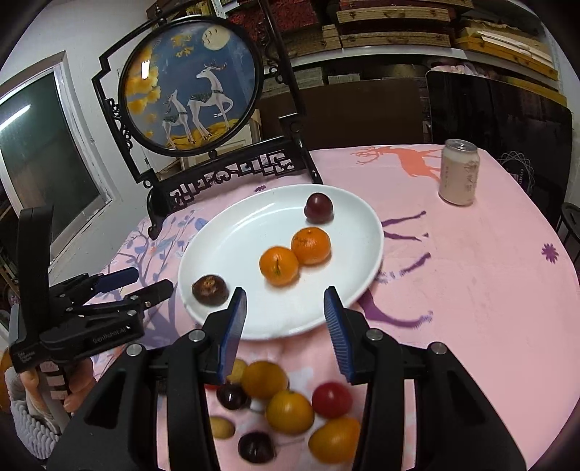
> To be at the dark carved stand located at (282, 154), must the tangerine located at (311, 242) go farther from the camera or closer to it?
farther
> As seen in the frame, should the white oval plate located at (228, 247) be carried up or down to reach the dark carved stand located at (282, 154)?
up
> Check this for me: is the tangerine narrower than 7 cm?
yes
> Up or down in the image: which way must the dark carved stand located at (282, 154) move to reach the tangerine?
down
